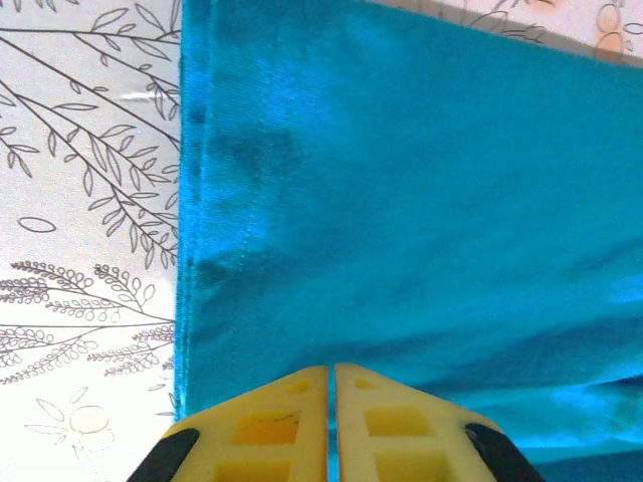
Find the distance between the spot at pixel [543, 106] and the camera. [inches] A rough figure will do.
approx. 5 in
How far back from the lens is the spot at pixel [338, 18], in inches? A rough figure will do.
approx. 4 in
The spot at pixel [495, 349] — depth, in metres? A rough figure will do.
approx. 0.15 m
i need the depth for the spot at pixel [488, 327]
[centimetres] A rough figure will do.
approx. 15 cm
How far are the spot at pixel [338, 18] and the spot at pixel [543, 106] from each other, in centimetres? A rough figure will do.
approx. 7 cm
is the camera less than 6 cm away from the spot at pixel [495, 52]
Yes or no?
no
